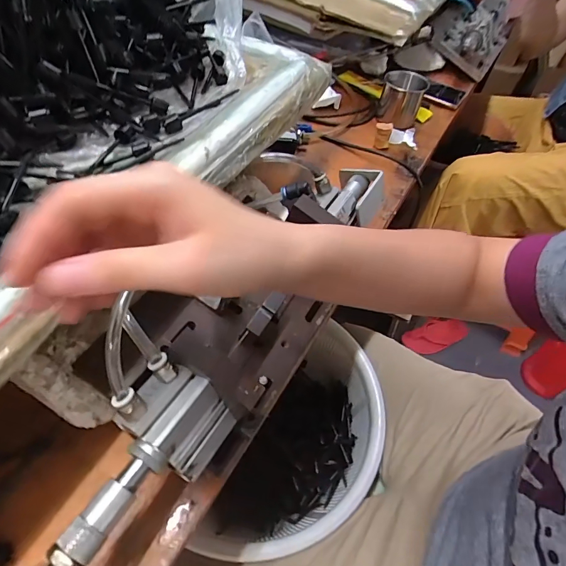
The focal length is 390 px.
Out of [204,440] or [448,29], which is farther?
[448,29]

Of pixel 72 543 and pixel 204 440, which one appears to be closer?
pixel 72 543

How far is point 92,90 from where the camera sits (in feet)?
1.12

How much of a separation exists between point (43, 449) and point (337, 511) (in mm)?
327

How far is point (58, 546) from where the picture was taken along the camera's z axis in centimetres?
22.0

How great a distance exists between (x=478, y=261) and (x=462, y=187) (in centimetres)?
53.6

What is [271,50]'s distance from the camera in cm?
47.3

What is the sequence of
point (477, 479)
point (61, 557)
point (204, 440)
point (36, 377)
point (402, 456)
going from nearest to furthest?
point (61, 557) → point (204, 440) → point (36, 377) → point (477, 479) → point (402, 456)

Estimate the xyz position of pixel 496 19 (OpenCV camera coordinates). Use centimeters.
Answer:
(50.9, -62.7, 91.8)

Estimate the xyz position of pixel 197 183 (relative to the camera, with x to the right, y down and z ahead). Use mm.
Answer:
(-42, -49, 189)

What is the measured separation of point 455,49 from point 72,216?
913 mm

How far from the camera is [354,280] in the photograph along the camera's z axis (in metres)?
0.25

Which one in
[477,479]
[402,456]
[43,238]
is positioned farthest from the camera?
[402,456]

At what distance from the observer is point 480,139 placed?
103.0 cm

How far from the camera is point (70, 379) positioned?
30.9 centimetres

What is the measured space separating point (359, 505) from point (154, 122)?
18.56 inches

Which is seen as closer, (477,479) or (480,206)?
(477,479)

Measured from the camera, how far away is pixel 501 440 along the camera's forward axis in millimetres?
453

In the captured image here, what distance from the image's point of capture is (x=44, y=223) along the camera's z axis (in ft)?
0.53

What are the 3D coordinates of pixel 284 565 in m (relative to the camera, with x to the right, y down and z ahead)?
(0.002, 0.304, 0.415)

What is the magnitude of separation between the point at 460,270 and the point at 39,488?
367 millimetres

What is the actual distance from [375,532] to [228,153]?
0.42 metres

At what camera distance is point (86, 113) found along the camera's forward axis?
34.5cm
